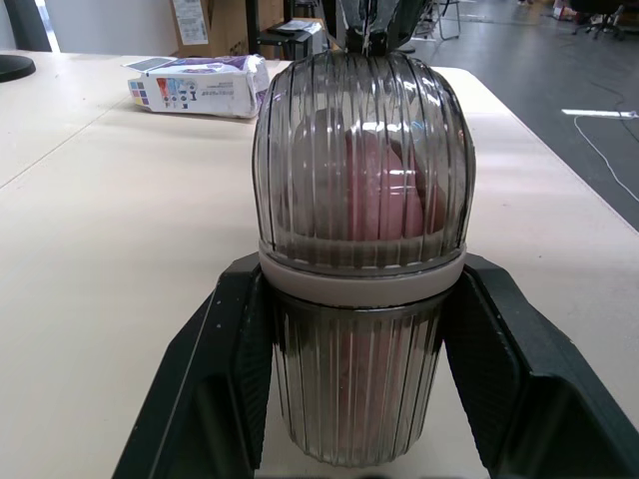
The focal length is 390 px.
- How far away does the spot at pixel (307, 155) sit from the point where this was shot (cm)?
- About 6.9 cm.
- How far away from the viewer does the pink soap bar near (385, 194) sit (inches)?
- Depth: 2.7 in.
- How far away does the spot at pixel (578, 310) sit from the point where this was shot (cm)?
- That's 17.0 cm.
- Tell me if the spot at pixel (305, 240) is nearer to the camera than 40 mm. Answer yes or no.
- No
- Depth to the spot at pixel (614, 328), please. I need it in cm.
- Approximately 16.2 cm.
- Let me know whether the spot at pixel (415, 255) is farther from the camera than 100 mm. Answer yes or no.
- No
